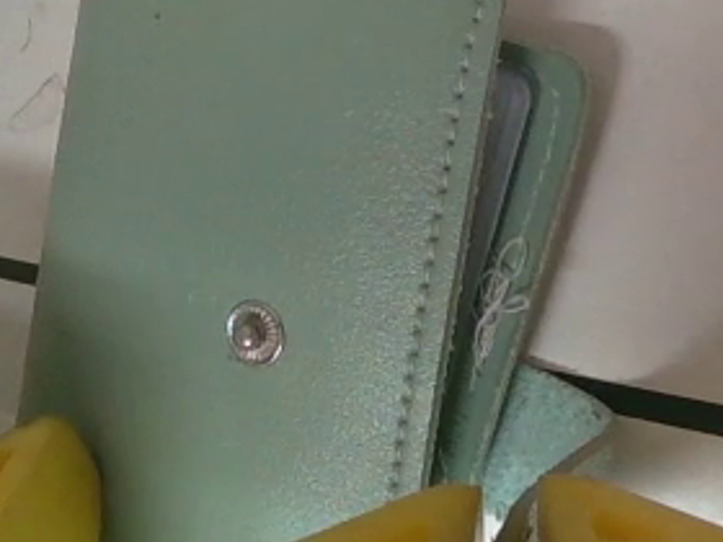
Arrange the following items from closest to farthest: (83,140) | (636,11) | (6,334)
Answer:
1. (636,11)
2. (83,140)
3. (6,334)

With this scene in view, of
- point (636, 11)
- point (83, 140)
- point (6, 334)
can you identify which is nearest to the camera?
point (636, 11)

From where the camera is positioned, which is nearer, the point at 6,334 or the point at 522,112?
the point at 522,112

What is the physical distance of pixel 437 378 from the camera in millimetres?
128

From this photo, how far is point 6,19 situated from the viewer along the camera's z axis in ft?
0.609

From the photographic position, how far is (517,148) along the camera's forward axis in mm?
126

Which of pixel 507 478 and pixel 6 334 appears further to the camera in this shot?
pixel 6 334

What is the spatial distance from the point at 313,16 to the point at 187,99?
22 millimetres

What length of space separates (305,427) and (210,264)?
0.98 inches

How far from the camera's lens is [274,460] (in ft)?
0.458

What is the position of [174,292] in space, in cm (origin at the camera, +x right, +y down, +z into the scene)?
(-2.5, 0.3, 14.4)

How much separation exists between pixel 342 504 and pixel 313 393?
1.5 centimetres

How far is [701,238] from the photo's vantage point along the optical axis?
122mm

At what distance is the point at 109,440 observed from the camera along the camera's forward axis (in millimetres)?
155

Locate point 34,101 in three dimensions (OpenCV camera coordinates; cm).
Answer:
(-5.7, -3.0, 18.4)

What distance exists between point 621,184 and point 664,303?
16mm

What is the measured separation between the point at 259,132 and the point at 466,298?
0.113 feet

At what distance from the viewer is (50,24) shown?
18.0 centimetres

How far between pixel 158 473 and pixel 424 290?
0.050 m

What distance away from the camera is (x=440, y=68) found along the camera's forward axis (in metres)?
0.121

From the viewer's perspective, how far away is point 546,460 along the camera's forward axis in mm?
134

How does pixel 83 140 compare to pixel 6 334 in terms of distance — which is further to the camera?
pixel 6 334

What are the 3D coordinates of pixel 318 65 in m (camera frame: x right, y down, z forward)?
(-0.005, -0.026, 0.130)
